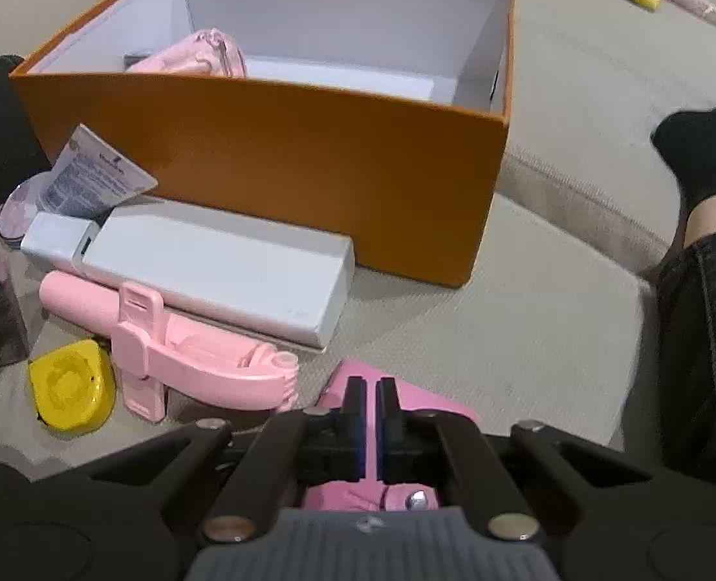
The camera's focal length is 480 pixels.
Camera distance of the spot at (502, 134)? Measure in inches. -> 6.8 in.
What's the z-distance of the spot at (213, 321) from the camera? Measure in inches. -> 9.4 in.
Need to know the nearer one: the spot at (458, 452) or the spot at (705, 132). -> The spot at (458, 452).
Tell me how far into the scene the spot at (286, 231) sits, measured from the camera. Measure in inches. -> 10.0 in.
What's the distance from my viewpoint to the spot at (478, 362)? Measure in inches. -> 9.7 in.
